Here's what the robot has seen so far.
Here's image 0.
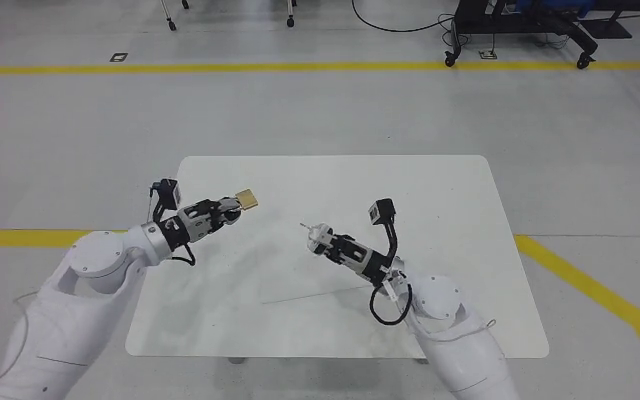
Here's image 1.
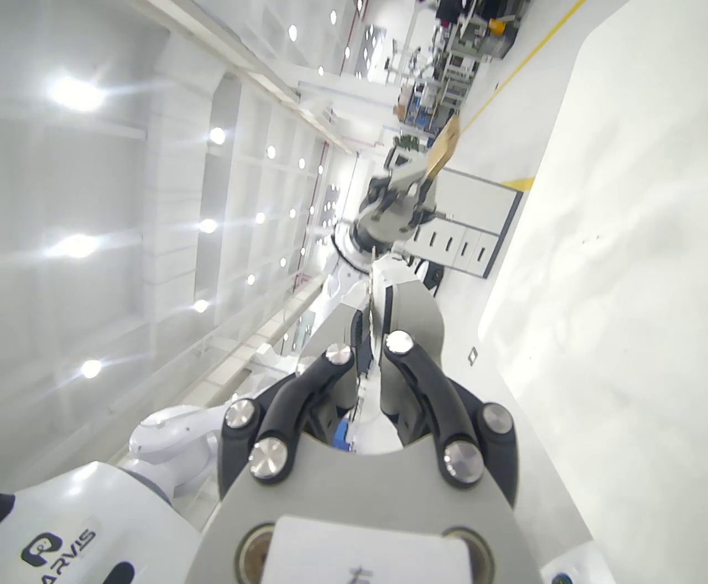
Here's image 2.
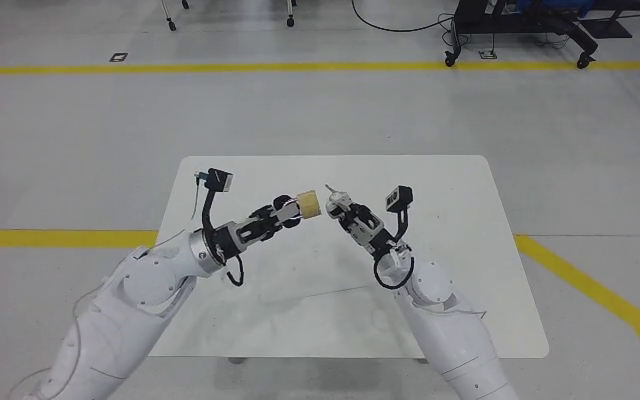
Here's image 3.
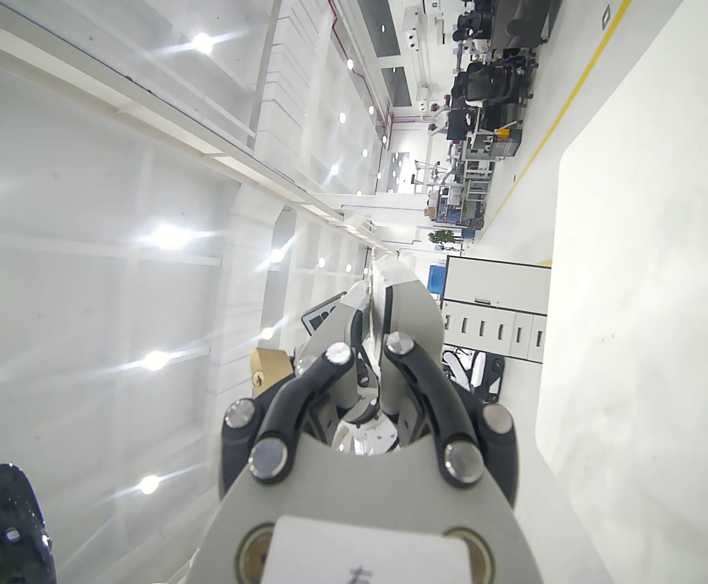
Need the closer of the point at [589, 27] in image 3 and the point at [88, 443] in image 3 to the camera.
The point at [589, 27] in image 3.
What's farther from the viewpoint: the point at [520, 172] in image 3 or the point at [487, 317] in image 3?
The point at [520, 172] in image 3.
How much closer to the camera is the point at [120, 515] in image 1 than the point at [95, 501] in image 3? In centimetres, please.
217 centimetres.
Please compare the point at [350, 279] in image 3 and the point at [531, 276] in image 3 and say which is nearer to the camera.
The point at [531, 276] in image 3.
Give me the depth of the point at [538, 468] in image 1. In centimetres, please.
102 centimetres.
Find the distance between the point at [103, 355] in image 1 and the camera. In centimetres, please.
293 centimetres.
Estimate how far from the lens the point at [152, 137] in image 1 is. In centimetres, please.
283 centimetres.
